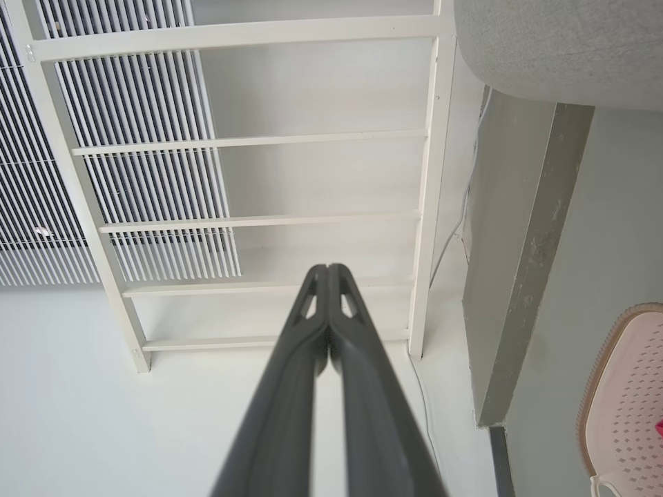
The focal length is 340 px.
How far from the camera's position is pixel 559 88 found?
28.7 cm

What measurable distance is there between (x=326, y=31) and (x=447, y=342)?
0.880 meters

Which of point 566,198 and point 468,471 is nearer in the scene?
point 566,198

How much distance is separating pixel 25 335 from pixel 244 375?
2.435ft

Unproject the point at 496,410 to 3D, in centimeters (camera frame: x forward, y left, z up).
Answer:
(93.1, -45.3, -44.4)

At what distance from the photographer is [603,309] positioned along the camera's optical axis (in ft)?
1.925

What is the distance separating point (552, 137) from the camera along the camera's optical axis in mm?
604

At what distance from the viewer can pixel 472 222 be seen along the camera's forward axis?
3.185ft

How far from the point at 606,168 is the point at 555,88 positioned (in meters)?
0.381

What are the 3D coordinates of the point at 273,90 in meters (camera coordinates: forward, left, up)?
(0.910, 0.156, 0.431)

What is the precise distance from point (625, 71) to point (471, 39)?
0.187 meters

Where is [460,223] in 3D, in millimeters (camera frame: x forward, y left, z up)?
(1058, -402, 78)

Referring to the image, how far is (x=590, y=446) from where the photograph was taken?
45.9cm

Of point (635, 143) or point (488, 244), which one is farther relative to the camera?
point (488, 244)

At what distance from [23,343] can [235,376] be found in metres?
0.715

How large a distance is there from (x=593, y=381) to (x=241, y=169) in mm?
920

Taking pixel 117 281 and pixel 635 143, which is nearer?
pixel 635 143

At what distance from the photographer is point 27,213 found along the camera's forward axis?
95.8cm

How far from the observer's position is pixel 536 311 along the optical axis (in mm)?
776

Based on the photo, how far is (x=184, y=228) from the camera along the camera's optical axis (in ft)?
2.719

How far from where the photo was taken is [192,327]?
3.384 feet
